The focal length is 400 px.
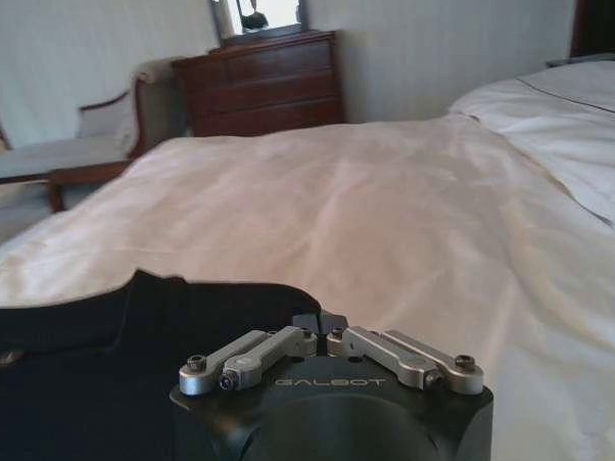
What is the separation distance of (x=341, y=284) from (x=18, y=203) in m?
3.803

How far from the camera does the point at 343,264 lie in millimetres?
547

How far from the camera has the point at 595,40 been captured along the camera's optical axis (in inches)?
103.37

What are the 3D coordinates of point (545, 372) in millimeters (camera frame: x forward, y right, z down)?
(357, 210, 126)

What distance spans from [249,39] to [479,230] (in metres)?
2.932

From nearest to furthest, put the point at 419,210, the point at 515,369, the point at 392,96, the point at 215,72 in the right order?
the point at 515,369 < the point at 419,210 < the point at 215,72 < the point at 392,96

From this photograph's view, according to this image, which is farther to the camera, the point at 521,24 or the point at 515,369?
the point at 521,24

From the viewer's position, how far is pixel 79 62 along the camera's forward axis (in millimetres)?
3309

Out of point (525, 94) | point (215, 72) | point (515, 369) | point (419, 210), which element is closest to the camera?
point (515, 369)

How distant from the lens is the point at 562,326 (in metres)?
0.399

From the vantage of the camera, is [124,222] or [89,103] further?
[89,103]

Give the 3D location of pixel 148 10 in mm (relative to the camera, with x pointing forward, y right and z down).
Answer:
(3049, -1236, -1709)

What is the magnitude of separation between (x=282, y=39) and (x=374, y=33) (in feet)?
2.486

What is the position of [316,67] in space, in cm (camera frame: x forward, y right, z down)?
(264.2, 5.6, -107.6)

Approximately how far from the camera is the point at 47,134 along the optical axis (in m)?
3.661

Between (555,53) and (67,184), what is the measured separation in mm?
3167

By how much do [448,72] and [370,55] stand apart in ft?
1.956

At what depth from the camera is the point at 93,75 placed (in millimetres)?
3340

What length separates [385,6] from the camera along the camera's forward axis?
284.8 centimetres

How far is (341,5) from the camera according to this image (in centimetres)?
288.0

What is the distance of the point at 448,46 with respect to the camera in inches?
114.57

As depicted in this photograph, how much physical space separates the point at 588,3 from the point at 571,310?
3.033 meters
